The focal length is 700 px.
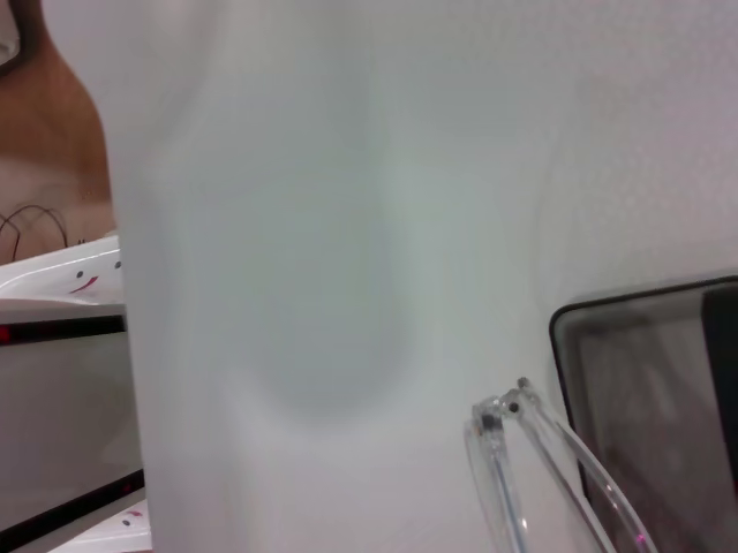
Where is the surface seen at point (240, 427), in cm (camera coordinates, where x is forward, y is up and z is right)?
(28.2, -6.0, -5.5)

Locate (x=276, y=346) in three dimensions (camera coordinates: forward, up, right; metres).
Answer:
(0.278, -0.027, -0.040)

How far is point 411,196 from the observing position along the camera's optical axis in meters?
0.26

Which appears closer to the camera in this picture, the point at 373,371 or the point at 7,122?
the point at 373,371

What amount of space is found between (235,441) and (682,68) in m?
0.21

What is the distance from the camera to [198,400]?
288mm

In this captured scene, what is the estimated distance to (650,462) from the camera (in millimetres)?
237

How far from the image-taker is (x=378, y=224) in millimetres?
267

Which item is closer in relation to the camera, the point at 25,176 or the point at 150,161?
the point at 150,161

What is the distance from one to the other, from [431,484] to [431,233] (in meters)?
0.09

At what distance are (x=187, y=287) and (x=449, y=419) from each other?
12.0cm

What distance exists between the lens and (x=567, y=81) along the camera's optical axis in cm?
24.9

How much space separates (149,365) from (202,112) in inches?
4.24

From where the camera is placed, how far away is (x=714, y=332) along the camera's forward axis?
229mm

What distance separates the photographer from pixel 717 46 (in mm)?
235

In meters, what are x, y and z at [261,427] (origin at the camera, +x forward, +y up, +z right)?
(0.279, -0.059, -0.046)

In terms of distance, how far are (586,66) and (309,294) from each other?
13.1cm

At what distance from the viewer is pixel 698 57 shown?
0.776 ft

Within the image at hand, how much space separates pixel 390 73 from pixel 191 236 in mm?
104

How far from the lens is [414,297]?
0.26m

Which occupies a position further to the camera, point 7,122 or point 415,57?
point 7,122
